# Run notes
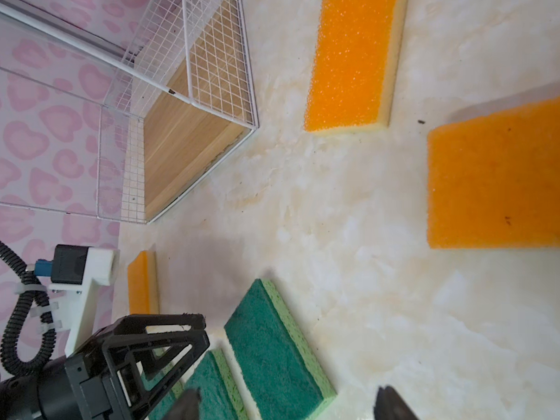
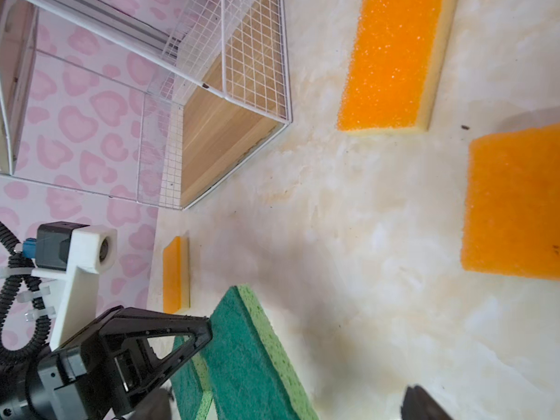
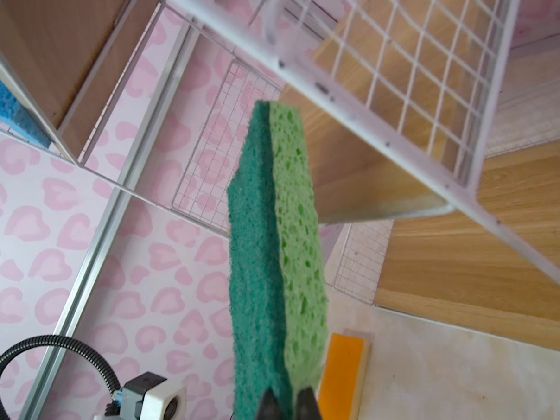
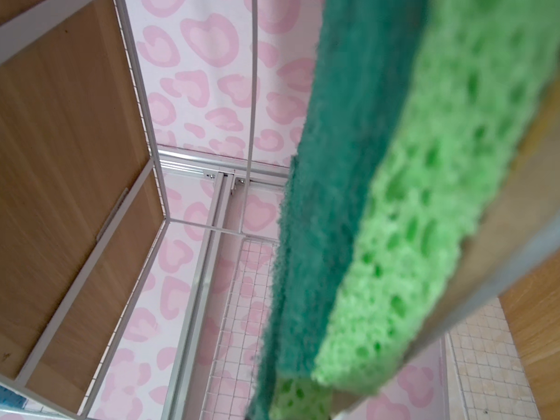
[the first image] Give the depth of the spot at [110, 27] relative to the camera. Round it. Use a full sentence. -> The spot at [110, 27] has a depth from the camera of 70 centimetres.
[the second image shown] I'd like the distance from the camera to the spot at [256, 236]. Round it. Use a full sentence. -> The camera is separated from the spot at [256, 236] by 37 centimetres.
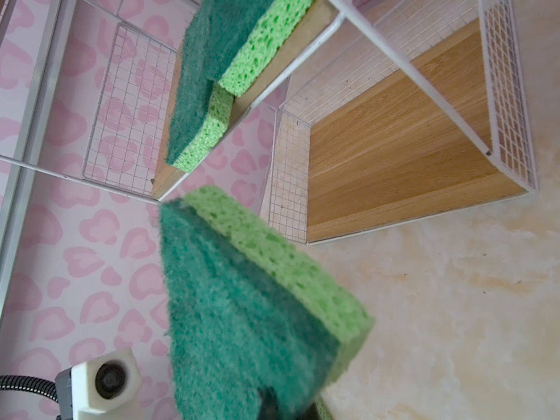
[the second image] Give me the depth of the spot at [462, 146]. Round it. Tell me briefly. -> The scene depth at the spot at [462, 146] is 19 centimetres.
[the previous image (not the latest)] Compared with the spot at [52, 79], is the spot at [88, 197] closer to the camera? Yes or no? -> no
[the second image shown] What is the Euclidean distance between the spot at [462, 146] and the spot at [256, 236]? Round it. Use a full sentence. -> Taking depth into account, the spot at [462, 146] and the spot at [256, 236] are 23 centimetres apart.
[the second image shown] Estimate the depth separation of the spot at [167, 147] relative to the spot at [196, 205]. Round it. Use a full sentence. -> Relative to the spot at [196, 205], the spot at [167, 147] is further back by 17 centimetres.
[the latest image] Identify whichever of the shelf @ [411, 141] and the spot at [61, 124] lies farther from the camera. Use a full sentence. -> From the camera's viewpoint, the farther of the shelf @ [411, 141] and the spot at [61, 124] is the spot at [61, 124].
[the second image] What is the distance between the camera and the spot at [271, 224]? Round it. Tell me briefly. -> The spot at [271, 224] sits 35 centimetres from the camera.
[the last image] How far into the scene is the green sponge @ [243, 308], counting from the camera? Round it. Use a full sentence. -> The green sponge @ [243, 308] lies at roughly 9 centimetres from the camera.
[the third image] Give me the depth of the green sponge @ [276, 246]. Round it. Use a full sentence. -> Seen from the camera, the green sponge @ [276, 246] lies at a depth of 10 centimetres.
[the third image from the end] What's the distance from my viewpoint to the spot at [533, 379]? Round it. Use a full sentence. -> The photo places the spot at [533, 379] at a depth of 26 centimetres.
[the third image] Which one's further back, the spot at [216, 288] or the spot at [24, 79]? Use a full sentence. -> Depth comparison of the spot at [216, 288] and the spot at [24, 79]: the farther is the spot at [216, 288].
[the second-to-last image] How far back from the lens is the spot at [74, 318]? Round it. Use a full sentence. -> Along the camera's viewing axis, the spot at [74, 318] is 21 centimetres out.
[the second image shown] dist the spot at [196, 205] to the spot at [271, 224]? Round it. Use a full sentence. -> The vector from the spot at [196, 205] to the spot at [271, 224] has a length of 23 centimetres.
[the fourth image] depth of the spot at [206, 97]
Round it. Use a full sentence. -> The range from the camera to the spot at [206, 97] is 49 centimetres.
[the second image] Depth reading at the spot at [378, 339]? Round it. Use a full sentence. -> The range from the camera to the spot at [378, 339] is 22 centimetres.
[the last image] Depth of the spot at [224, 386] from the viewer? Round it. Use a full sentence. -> Seen from the camera, the spot at [224, 386] lies at a depth of 11 centimetres.
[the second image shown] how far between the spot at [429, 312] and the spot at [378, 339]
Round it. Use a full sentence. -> The estimated distance from the spot at [378, 339] to the spot at [429, 312] is 4 centimetres.
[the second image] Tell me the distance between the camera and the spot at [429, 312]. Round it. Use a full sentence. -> The range from the camera to the spot at [429, 312] is 19 centimetres.
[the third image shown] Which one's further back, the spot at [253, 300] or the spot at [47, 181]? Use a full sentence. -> From the camera's viewpoint, the farther of the spot at [253, 300] and the spot at [47, 181] is the spot at [47, 181].
